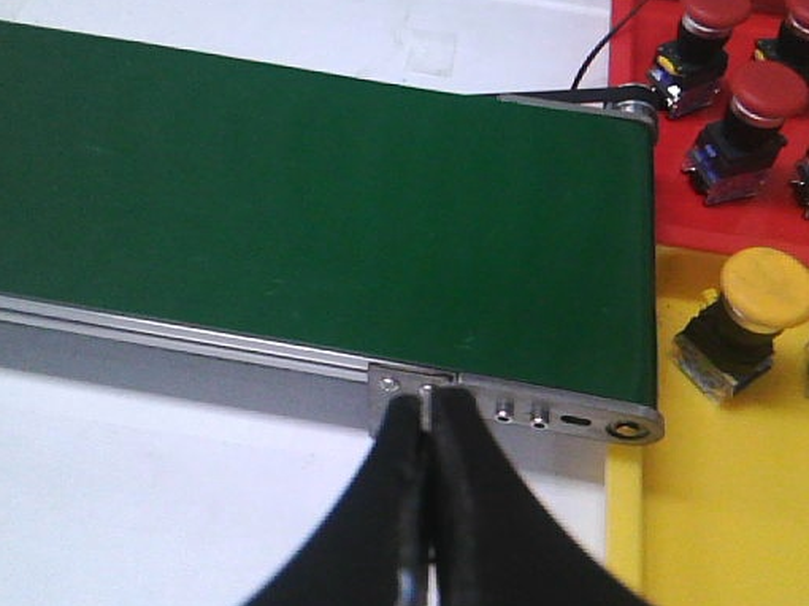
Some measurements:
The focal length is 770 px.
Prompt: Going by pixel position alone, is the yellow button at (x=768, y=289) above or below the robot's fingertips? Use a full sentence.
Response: In the image, the yellow button at (x=768, y=289) is above the robot's fingertips.

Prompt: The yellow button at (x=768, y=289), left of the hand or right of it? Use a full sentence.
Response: Compared with the jaws, the yellow button at (x=768, y=289) is off to the right.

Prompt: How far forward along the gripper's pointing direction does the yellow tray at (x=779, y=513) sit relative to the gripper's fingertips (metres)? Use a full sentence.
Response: Along the gripper's pointing direction, the yellow tray at (x=779, y=513) lies ahead of the fingertips by 0.172 m.

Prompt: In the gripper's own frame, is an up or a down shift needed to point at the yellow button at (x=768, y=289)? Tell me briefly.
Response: Move the gripper down.

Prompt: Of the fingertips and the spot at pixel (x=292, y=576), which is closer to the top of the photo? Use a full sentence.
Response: The fingertips are closer to the top edge than the spot at pixel (x=292, y=576).

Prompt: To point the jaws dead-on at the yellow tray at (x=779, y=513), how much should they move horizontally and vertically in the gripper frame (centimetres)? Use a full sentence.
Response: It's 15.0 cm to the right and 15.5 cm down in the gripper's frame.

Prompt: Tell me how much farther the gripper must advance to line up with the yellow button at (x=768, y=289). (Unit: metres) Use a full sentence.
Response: The yellow button at (x=768, y=289) lies ahead of the gripper tips, along the gripper axis, by 0.187 m.

